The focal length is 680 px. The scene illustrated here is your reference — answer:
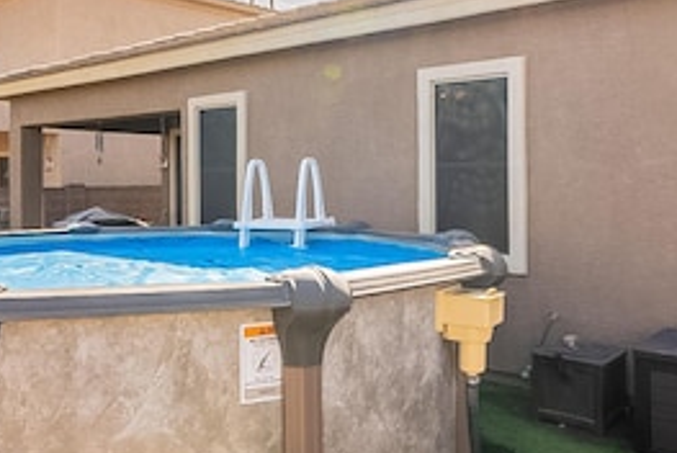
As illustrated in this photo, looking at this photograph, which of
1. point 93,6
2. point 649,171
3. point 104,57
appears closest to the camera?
point 649,171

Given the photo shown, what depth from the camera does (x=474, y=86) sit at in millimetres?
7311

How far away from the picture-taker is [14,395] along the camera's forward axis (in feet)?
8.97

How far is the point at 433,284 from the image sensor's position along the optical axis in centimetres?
365

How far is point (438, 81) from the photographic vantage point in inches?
296

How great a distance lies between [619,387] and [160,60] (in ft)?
24.6

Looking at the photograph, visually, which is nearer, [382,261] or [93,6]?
[382,261]

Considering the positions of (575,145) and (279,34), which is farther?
(279,34)

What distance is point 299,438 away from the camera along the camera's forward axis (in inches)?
121

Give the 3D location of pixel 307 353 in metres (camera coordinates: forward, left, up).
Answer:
(3.05, 0.15, -0.55)

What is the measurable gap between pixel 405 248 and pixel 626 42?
2.90 metres

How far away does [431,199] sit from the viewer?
7.71 m

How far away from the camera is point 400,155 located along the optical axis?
7.90 m

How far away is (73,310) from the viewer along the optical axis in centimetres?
267

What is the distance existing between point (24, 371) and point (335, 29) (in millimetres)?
6138

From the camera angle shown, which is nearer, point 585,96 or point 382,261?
point 382,261

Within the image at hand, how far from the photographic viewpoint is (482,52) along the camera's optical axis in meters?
7.19

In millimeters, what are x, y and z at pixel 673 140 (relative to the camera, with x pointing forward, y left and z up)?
(6193, -2929, 789)

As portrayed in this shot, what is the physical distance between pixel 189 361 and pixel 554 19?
5402mm

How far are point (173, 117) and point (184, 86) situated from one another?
1.85 metres

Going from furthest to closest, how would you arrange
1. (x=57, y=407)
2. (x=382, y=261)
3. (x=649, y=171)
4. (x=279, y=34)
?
(x=279, y=34) → (x=649, y=171) → (x=382, y=261) → (x=57, y=407)

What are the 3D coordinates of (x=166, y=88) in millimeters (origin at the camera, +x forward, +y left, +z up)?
(10478, 2769, 2210)

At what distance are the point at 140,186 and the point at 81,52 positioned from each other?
4.30m
